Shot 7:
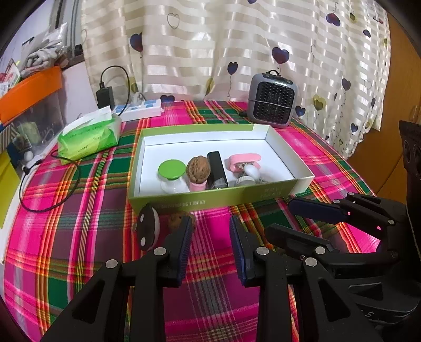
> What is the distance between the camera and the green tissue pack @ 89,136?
0.236 m
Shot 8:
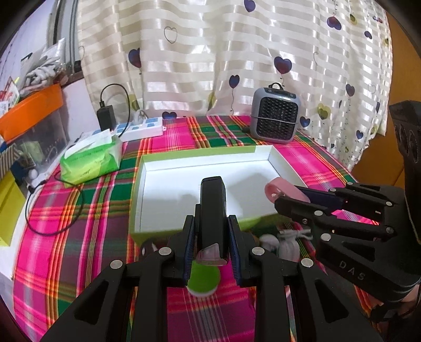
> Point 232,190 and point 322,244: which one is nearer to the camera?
point 322,244
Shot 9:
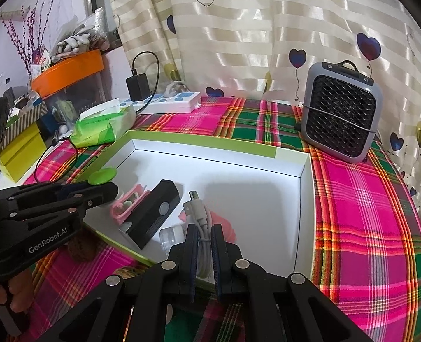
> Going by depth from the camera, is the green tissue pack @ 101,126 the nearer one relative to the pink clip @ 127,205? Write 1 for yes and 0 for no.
0
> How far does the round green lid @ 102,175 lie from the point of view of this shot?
0.156 m
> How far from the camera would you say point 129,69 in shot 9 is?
0.451 m
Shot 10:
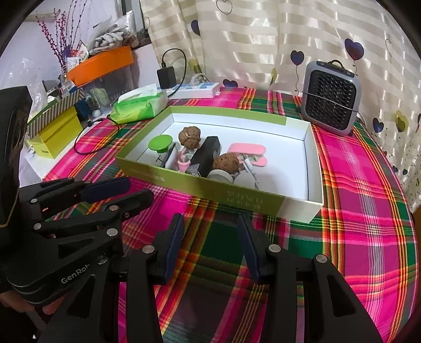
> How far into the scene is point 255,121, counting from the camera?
0.236 m
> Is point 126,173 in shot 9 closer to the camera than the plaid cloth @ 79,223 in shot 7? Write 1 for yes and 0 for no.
0
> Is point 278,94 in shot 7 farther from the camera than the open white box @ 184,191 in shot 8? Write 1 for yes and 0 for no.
1
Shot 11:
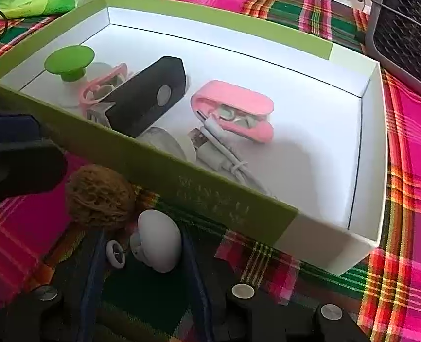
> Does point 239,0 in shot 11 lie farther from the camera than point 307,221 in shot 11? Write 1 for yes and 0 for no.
1
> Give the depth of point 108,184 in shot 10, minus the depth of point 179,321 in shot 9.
0.043 m
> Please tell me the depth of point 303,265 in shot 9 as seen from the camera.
0.102 m
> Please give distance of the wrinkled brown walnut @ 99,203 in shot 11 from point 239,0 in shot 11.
0.315 m
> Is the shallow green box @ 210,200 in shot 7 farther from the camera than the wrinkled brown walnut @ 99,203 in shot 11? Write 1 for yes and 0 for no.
1
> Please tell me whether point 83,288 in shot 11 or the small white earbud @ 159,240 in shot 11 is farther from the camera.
the small white earbud @ 159,240 in shot 11
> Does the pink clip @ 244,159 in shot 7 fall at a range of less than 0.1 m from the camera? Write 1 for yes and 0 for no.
0
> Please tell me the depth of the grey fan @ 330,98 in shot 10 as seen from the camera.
0.206 m
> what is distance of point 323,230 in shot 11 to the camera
0.108 m
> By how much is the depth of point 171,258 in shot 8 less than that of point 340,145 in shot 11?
0.104 m
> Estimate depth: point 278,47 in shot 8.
0.363 m
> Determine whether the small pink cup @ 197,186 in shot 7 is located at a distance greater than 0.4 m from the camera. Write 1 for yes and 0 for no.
0
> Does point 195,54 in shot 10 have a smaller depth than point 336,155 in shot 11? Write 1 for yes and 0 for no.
0
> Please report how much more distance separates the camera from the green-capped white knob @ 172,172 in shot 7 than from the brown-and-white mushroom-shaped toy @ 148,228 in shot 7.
0.047 m
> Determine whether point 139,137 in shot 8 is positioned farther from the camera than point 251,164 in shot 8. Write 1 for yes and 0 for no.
1
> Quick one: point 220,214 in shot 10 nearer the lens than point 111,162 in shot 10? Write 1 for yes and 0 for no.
1
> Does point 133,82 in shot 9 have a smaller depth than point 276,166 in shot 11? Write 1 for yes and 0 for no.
0
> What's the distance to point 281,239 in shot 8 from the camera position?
0.171 m
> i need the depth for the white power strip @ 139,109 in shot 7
0.352 m
